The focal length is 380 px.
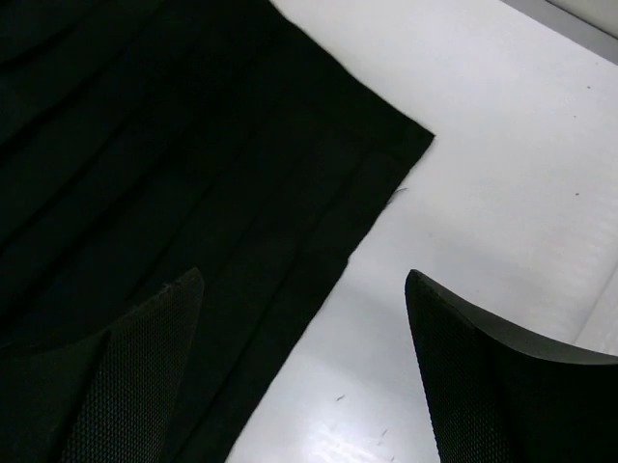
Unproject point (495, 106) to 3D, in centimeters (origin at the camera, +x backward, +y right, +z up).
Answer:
(-31.3, 14.8, 10.2)

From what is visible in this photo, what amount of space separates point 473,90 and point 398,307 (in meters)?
0.191

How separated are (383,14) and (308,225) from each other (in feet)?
0.609

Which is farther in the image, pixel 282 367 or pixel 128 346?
pixel 282 367

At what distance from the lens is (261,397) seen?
307 mm

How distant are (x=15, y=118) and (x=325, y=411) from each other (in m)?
0.342

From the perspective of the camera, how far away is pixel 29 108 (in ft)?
0.976

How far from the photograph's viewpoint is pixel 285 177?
1.004 feet

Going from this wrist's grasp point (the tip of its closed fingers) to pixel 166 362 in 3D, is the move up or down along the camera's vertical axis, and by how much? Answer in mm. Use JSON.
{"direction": "down", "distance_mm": 21}

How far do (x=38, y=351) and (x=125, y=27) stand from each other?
1.047 feet

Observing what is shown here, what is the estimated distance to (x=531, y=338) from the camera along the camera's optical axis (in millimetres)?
82

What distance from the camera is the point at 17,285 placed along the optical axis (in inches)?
11.46

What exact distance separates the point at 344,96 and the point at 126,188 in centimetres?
19.0

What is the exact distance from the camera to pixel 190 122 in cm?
30.4

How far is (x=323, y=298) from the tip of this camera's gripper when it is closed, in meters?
0.164

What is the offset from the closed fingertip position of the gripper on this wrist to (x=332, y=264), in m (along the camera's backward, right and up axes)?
(-0.159, 0.018, -0.010)

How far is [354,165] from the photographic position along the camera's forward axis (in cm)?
30.8

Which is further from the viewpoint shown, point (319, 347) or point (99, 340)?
point (319, 347)

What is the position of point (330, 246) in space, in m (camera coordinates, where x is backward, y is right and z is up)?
(-0.308, 0.011, -0.014)

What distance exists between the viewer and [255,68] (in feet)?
1.010

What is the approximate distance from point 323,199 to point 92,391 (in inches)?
9.54

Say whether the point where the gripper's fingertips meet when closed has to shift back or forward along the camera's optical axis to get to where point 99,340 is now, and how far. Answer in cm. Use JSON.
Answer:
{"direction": "back", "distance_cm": 7.0}

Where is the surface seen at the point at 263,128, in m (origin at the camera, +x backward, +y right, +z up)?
(-0.307, -0.044, 0.081)

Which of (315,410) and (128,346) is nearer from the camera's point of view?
(128,346)

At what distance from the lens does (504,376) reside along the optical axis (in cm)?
6.9
